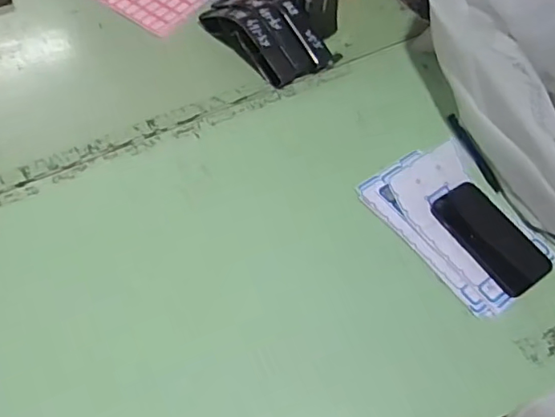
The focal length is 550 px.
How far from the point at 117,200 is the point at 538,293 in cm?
51.4

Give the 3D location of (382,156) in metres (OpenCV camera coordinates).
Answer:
(0.146, -0.074, 0.757)

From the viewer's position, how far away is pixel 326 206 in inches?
27.02

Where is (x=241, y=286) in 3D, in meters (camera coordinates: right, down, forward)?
(-0.039, 0.084, 0.618)

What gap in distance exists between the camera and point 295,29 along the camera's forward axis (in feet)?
2.62

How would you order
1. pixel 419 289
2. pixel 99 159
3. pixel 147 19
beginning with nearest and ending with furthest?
pixel 419 289 → pixel 99 159 → pixel 147 19

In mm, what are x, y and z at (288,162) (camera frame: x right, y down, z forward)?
(15, -64, 733)

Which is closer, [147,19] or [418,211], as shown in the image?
[418,211]

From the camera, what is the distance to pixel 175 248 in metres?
0.65

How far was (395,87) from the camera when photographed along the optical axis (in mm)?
818

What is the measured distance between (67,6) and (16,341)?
21.43 inches

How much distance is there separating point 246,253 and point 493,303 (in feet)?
0.95

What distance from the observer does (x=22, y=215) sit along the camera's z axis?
676 millimetres

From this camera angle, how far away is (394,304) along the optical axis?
2.013ft

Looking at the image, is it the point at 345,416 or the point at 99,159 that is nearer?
the point at 345,416

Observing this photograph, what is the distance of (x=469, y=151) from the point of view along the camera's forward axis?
75.9cm

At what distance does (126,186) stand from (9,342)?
0.21 m

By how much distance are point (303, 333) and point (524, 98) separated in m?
0.38

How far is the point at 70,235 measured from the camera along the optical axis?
0.67 m

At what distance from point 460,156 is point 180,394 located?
1.545 feet

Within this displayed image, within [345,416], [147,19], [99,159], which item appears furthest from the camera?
[147,19]

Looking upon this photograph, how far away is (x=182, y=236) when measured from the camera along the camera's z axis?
658 mm

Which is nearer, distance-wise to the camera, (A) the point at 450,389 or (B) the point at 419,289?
(A) the point at 450,389
